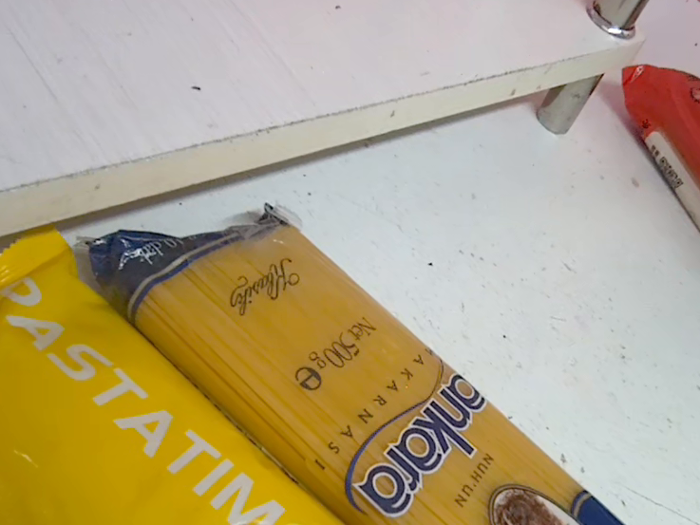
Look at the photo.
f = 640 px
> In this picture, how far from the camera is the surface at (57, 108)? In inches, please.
8.2 in.
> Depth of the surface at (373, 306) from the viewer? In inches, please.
10.1 in.
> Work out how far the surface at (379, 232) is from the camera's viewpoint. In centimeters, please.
31.1 cm.
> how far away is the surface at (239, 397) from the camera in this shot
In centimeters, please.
20.9 cm.
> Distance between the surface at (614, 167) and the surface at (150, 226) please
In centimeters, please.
29.0 cm.
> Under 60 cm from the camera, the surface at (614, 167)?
Yes.
